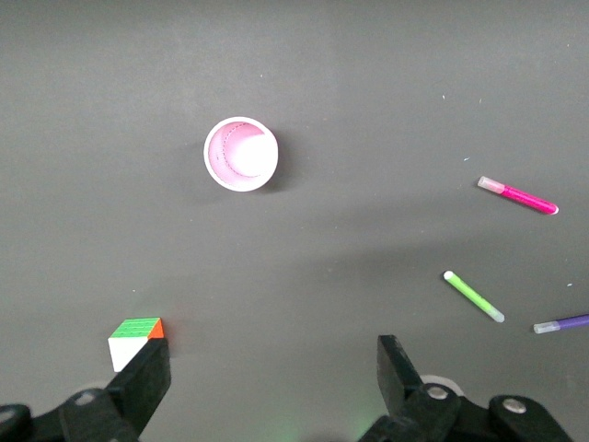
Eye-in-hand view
The pink cup: how far in front of the fingers, along the direction the hand points?
A. 526 mm
B. 373 mm
Answer:
B. 373 mm
The gripper needs to line up with the pink cup; what side-to-side move does that take?
A. 74 mm right
B. 74 mm left
Answer:
B. 74 mm left
